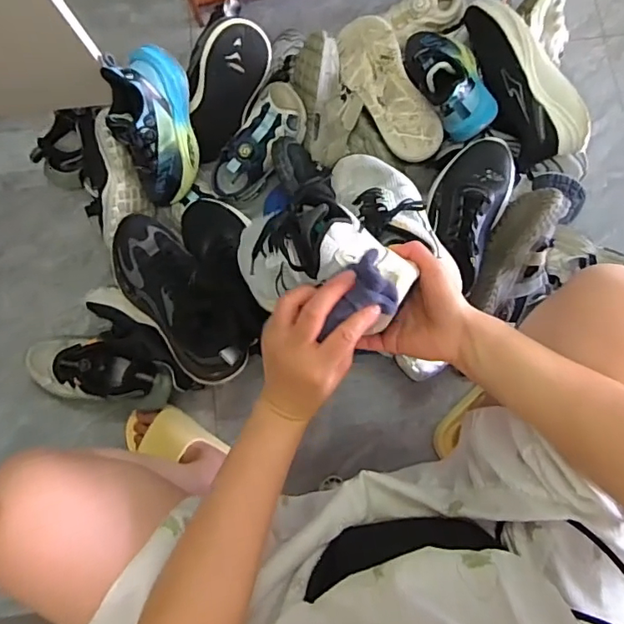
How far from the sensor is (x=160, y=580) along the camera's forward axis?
0.407 metres

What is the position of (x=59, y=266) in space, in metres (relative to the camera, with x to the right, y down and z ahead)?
(-0.437, -0.081, 0.895)

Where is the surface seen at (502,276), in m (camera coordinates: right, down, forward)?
(0.280, -0.052, 0.724)

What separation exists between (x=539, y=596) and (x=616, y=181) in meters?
0.785

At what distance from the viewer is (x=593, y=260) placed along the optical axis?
0.750 metres

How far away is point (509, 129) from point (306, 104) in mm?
325

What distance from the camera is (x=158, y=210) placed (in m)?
0.887

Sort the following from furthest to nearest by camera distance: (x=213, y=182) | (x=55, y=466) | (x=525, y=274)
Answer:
(x=213, y=182)
(x=525, y=274)
(x=55, y=466)

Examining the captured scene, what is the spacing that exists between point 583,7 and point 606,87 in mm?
176

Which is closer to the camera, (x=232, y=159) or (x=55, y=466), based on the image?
(x=55, y=466)

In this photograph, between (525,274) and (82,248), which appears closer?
(525,274)

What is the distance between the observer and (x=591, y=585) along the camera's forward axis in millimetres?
453

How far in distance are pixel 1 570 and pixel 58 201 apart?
66.1 centimetres

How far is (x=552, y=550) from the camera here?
45.4cm

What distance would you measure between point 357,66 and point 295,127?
0.161m

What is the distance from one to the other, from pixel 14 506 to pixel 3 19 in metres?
0.945

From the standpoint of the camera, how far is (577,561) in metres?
0.452

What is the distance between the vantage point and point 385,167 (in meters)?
0.716

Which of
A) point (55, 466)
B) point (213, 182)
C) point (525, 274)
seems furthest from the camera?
point (213, 182)

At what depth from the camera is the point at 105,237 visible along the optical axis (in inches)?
32.76

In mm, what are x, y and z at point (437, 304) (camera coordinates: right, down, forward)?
(110, -7, 435)

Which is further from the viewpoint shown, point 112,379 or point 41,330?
point 41,330

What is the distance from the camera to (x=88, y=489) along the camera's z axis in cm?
41.8
